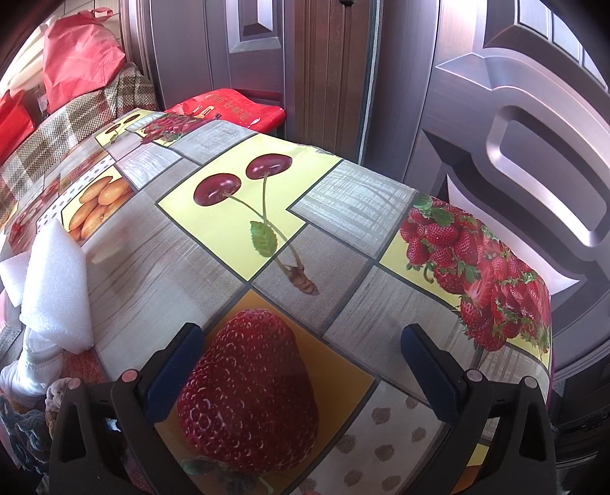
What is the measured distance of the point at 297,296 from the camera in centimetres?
12.1

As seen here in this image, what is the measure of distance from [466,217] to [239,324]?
0.164 metres

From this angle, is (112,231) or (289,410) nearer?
(289,410)

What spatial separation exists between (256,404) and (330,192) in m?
0.140

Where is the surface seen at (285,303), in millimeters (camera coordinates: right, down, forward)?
(-9, 23, 119)

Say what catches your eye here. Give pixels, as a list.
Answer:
- brown panelled door [515, 133]
- checked cushion [76, 114]
- white foam block [57, 289]

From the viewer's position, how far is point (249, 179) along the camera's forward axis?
0.176m

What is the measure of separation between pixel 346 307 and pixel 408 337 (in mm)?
35

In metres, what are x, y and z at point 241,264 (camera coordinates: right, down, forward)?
(-0.035, 0.004, 0.133)

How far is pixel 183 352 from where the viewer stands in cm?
8.4

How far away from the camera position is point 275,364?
0.100 m

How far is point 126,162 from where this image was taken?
0.707 ft

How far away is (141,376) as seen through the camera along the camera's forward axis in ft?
0.201

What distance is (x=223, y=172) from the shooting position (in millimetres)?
185

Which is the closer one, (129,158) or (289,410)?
(289,410)

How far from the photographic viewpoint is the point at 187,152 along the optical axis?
0.681ft

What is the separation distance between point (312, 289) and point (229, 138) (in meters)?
0.190
